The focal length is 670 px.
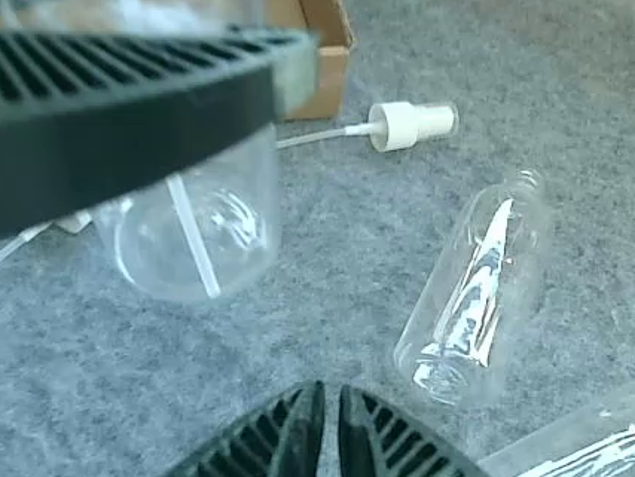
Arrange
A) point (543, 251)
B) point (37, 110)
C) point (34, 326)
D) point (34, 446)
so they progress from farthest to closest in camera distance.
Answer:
point (543, 251)
point (34, 326)
point (34, 446)
point (37, 110)

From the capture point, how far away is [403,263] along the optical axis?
293 mm

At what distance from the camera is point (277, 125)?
332 mm

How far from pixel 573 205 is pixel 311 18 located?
167 millimetres

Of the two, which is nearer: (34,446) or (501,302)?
(34,446)

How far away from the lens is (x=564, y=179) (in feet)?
1.089

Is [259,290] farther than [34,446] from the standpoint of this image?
Yes

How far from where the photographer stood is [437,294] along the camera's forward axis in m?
0.286

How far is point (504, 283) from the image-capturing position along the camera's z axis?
0.292 meters

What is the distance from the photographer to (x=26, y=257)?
27.8 cm

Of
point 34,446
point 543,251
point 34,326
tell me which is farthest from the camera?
point 543,251

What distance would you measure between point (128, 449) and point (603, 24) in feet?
1.174

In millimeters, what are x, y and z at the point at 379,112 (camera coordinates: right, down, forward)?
(30, -60, 319)

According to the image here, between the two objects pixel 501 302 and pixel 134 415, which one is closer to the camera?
pixel 134 415

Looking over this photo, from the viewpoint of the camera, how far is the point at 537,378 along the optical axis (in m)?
0.267

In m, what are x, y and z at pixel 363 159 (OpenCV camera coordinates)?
(0.022, -0.038, 0.326)

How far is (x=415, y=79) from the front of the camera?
362 millimetres

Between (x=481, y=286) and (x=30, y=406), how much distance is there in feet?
0.599

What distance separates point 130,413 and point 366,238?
122 mm

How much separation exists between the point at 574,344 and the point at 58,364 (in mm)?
206

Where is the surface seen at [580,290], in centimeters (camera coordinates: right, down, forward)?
(11.9, 2.3, 29.4)

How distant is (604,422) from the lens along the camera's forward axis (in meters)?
0.258

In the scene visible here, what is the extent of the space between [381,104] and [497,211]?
75 millimetres
